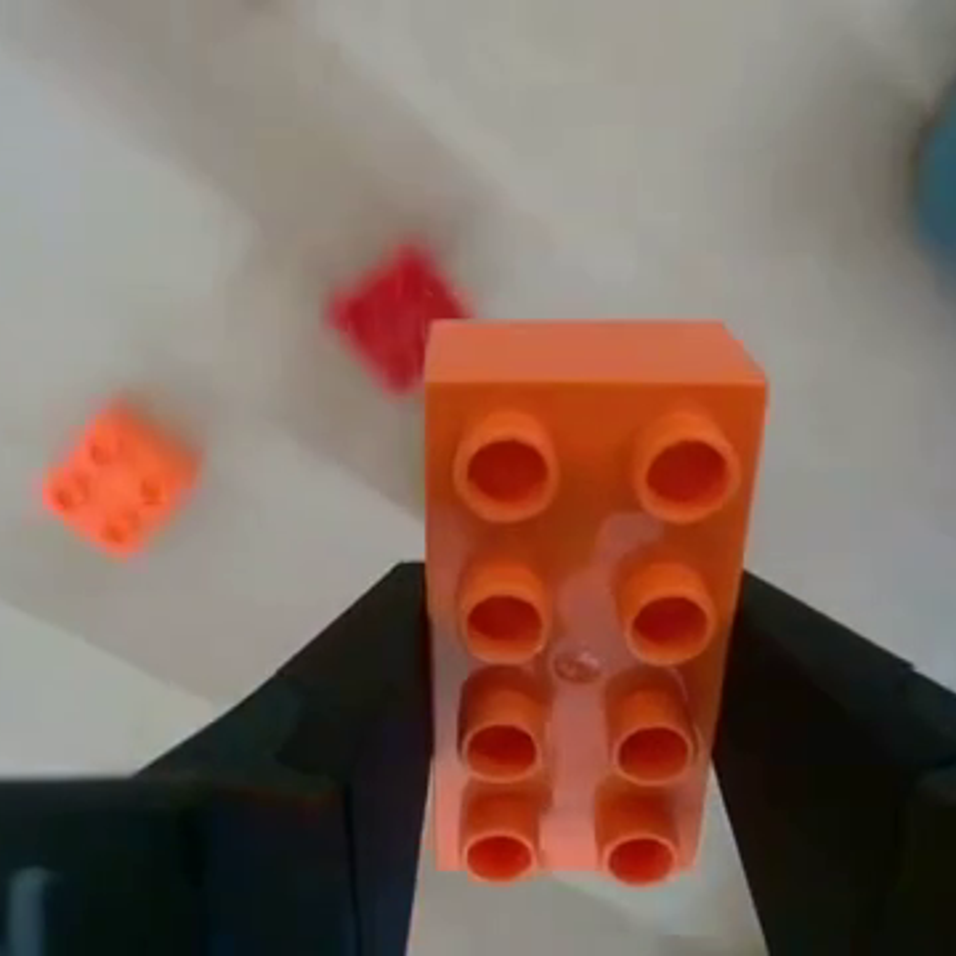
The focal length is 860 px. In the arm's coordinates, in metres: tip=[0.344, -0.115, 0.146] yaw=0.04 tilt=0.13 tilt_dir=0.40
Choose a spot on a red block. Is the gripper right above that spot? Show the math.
Red block: pixel (389, 309)
Going straight down, the gripper lands at: (548, 620)
Error right in the picture ≈ -0.015 m
Error up in the picture ≈ 0.022 m
Picture right, in the arm's axes = (cos(yaw), sin(yaw)) = (cos(0.04), sin(0.04)) = (0.999, 0.040)
Picture up, in the arm's axes = (-sin(yaw), cos(yaw)) = (-0.040, 0.999)
Move = error right · picture right + error up · picture up = -0.015 · (0.999, 0.040) + 0.022 · (-0.040, 0.999) = (-0.016, 0.021) m
Target = tip + move = (0.344, -0.115) + (-0.016, 0.021) = (0.328, -0.094) m
Distance to move = √((-0.016)² + 0.021²) = 0.026 m
Lined up (within 0.02 m)? 0.026 ≥ 0.02, so no
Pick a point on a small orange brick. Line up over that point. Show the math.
Small orange brick: pixel (123, 481)
Going straight down, the gripper lands at: (548, 620)
Error right in the picture ≈ -0.089 m
Error up in the picture ≈ -0.024 m, ignoring height (the point only appears above the landing spot because of the viewpoint)
Picture right, in the arm's axes = (cos(yaw), sin(yaw)) = (cos(0.04), sin(0.04)) = (0.999, 0.040)
Picture up, in the arm's axes = (-sin(yaw), cos(yaw)) = (-0.040, 0.999)
Move = error right · picture right + error up · picture up = -0.089 · (0.999, 0.040) + (-0.024) · (-0.040, 0.999) = (-0.088, -0.028) m
Target = tip + move = (0.344, -0.115) + (-0.088, -0.028) = (0.256, -0.143) m
Distance to move = √((-0.088)² + (-0.028)²) = 0.092 m
Already lined up (within 0.02 m)? 0.092 ≥ 0.02, so no
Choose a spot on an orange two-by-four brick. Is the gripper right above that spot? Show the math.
Orange two-by-four brick: pixel (593, 415)
Going straight down, the gripper lands at: (548, 620)
Error right in the picture ≈ -0.002 m
Error up in the picture ≈ 0.032 m
Picture right, in the arm's axes = (cos(yaw), sin(yaw)) = (cos(0.04), sin(0.04)) = (0.999, 0.040)
Picture up, in the arm's axes = (-sin(yaw), cos(yaw)) = (-0.040, 0.999)
Move = error right · picture right + error up · picture up = -0.002 · (0.999, 0.040) + 0.032 · (-0.040, 0.999) = (-0.003, 0.032) m
Target = tip + move = (0.344, -0.115) + (-0.003, 0.032) = (0.341, -0.083) m
Distance to move = √((-0.003)² + 0.032²) = 0.032 m
Lined up (within 0.02 m)? 0.032 ≥ 0.02, so no
